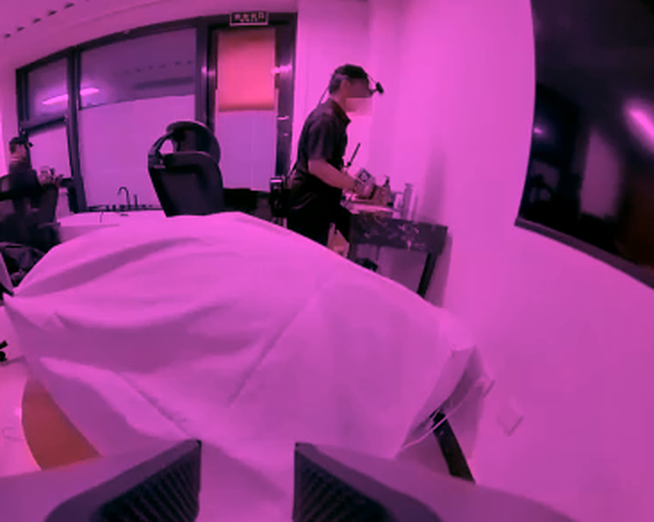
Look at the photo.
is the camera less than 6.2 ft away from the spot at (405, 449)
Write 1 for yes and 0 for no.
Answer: 1
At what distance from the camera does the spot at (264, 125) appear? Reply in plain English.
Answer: The z-distance from the camera to the spot at (264, 125) is 8.8 ft.
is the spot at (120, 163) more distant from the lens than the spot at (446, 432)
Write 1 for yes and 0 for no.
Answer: 1
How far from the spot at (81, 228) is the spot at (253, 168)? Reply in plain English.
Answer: The distance of the spot at (253, 168) from the spot at (81, 228) is about 6.2 ft.
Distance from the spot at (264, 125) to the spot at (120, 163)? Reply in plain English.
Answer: The direct distance between the spot at (120, 163) and the spot at (264, 125) works out to 5.6 ft.
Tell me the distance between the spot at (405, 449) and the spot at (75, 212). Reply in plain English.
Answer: The direct distance between the spot at (405, 449) and the spot at (75, 212) works out to 13.4 ft.
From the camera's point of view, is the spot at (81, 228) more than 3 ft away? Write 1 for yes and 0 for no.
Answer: 1
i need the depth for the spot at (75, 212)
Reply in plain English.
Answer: The z-distance from the camera to the spot at (75, 212) is 8.1 ft.
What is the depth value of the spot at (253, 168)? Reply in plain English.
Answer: The range from the camera to the spot at (253, 168) is 9.2 ft.
